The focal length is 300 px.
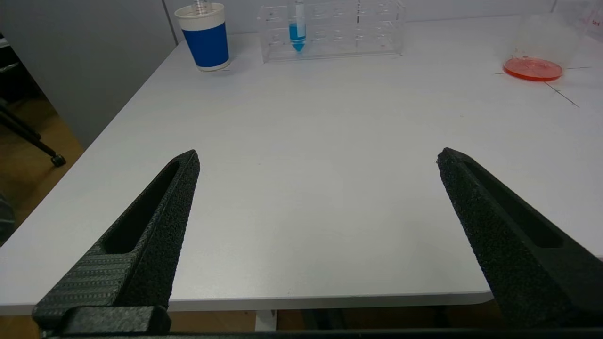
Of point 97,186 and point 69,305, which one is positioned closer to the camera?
point 69,305

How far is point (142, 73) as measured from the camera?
0.797m

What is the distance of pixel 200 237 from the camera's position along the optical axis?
0.262 m

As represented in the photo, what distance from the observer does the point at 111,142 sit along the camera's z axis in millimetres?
379

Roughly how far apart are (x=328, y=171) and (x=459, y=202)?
206 mm

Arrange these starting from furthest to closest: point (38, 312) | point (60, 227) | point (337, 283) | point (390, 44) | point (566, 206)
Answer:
1. point (390, 44)
2. point (60, 227)
3. point (566, 206)
4. point (337, 283)
5. point (38, 312)

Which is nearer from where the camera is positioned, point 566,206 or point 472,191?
point 472,191

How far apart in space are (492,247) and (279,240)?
18.5 centimetres

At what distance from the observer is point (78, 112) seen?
2.974 ft

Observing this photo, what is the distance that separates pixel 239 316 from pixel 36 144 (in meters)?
1.971

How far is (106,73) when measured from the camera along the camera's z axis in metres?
0.806

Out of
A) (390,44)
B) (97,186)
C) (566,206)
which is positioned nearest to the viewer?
(566,206)

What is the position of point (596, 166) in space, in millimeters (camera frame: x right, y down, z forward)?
(282, 0, 285)

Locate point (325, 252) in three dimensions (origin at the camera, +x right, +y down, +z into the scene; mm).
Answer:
(22, 68, 240)

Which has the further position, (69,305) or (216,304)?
(216,304)

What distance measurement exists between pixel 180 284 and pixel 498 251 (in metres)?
0.217

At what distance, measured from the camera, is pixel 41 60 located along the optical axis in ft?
2.599

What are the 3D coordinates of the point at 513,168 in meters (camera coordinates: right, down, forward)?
(0.208, 0.002, 0.291)

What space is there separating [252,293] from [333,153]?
0.168 metres

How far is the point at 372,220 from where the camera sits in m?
0.259

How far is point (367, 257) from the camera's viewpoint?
234mm

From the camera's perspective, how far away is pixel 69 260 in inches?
10.01

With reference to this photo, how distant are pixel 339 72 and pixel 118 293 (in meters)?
0.458
